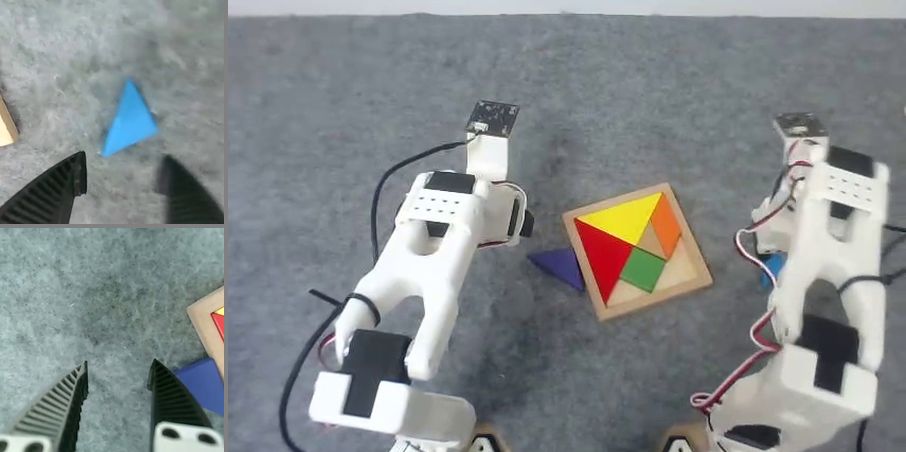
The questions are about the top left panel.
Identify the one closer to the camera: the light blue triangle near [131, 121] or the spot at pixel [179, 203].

The spot at pixel [179, 203].

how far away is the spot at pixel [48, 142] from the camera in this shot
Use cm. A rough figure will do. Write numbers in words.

Seventeen centimetres.

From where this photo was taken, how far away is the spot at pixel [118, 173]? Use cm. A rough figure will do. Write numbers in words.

Eighteen centimetres.

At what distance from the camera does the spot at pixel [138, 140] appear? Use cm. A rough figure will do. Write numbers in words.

Seventeen centimetres.

